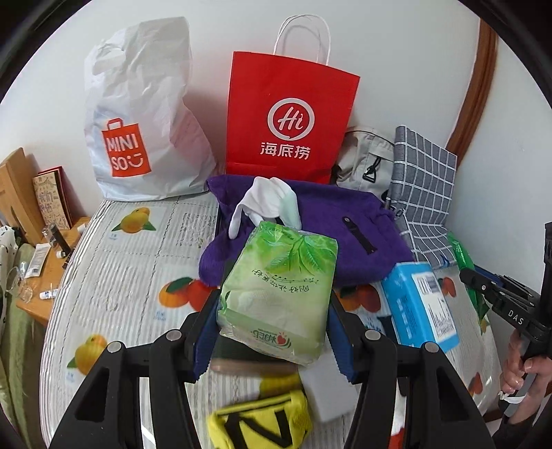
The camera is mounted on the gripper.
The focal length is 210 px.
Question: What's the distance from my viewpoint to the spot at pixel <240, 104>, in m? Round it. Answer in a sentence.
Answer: From the viewpoint of this photo, the spot at pixel <240, 104> is 0.31 meters away.

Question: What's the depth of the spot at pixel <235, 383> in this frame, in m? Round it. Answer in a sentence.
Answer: The distance between the lens and the spot at pixel <235, 383> is 0.20 meters.

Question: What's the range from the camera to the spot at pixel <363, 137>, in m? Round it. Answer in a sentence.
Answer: Measured from the camera, the spot at pixel <363, 137> is 0.39 meters away.

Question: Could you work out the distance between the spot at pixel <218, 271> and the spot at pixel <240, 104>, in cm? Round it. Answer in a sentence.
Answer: The spot at pixel <240, 104> lies at a distance from the spot at pixel <218, 271> of about 28 centimeters.

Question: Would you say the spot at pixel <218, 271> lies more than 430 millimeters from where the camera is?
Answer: No.

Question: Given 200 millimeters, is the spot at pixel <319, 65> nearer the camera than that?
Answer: No.

